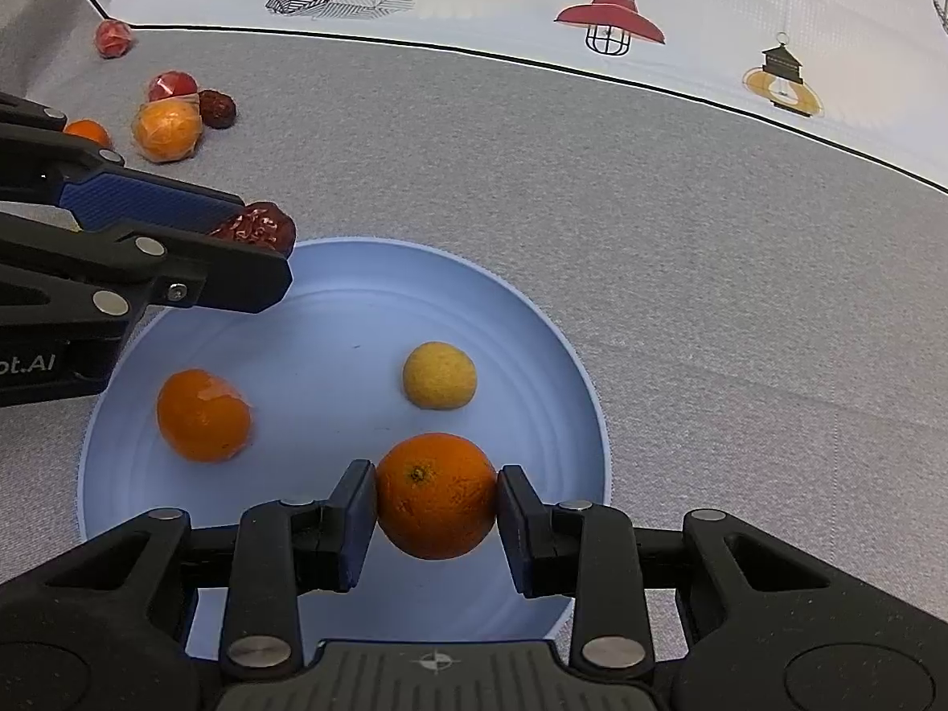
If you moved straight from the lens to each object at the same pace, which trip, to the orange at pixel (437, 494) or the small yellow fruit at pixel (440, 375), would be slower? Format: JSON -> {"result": "the small yellow fruit"}
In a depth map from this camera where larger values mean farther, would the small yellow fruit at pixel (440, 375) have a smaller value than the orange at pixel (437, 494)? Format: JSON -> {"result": "no"}
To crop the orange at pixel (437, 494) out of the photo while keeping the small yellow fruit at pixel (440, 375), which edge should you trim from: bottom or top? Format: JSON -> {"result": "bottom"}
